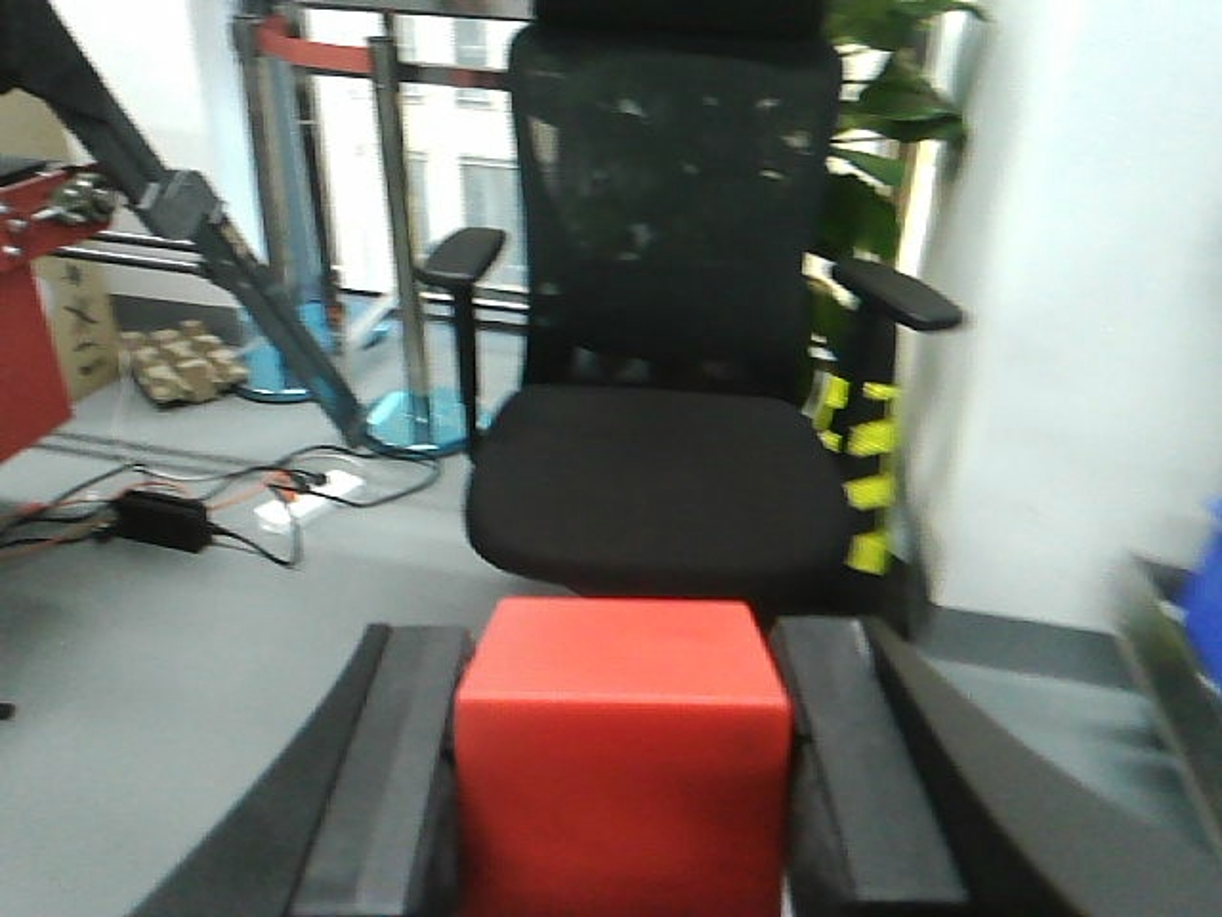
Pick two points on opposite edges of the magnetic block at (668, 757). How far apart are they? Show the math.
Physical span ≈ 3.1 cm
Endpoints: (457, 757), (789, 757)
Span in pixels = 789 - 457 = 332 px
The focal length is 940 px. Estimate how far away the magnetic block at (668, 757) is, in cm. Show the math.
Distance = focal length × physical span / span in pixels = 940 × 3.1 / 332 = 8.8 cm
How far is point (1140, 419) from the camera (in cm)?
144.8
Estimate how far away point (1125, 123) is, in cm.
127.1
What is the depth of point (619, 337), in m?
1.544
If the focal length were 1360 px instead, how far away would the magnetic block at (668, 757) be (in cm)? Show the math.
Distance = focal length × physical span / span in pixels = 1360 × 3.1 / 332 = 12.7 cm
